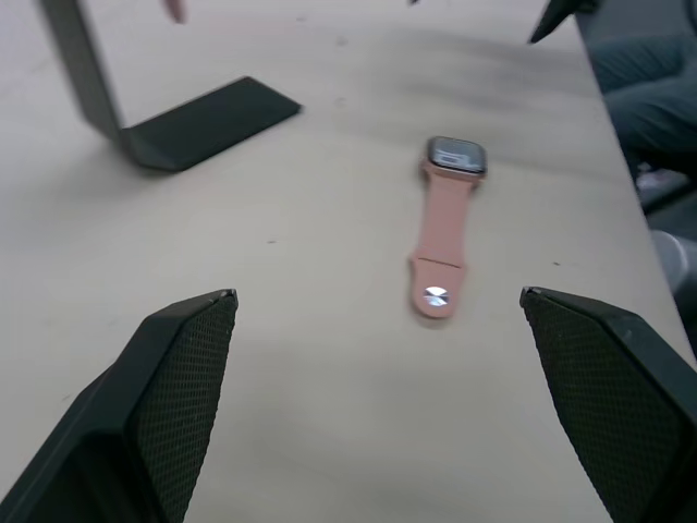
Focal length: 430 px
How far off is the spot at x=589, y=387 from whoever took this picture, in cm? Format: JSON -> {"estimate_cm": 7.6}
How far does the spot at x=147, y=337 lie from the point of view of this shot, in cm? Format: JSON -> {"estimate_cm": 7.0}
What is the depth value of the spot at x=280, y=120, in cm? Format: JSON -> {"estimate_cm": 28.5}
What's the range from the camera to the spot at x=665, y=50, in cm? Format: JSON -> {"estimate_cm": 91.6}
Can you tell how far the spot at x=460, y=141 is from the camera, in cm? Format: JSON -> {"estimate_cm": 26.6}
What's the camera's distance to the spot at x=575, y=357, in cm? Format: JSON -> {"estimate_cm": 8.1}
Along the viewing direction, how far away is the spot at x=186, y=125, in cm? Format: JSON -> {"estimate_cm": 26.4}
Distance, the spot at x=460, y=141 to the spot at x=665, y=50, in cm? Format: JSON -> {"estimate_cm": 98.5}
